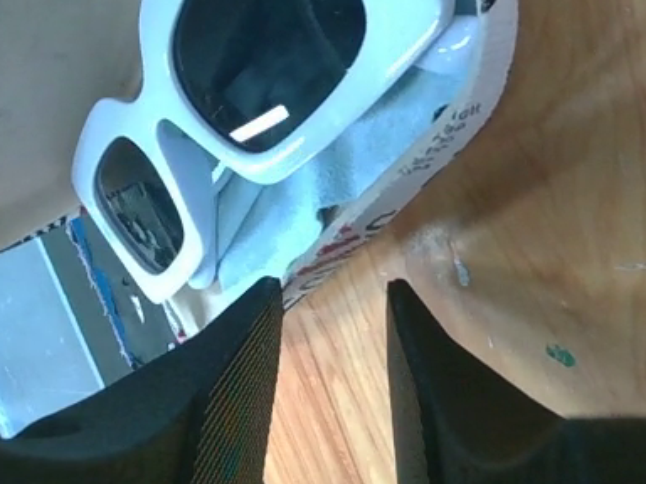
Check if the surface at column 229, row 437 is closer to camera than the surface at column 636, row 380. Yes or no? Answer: yes
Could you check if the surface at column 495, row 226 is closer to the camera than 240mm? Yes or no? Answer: yes
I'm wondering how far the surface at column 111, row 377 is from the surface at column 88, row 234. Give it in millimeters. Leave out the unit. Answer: 83
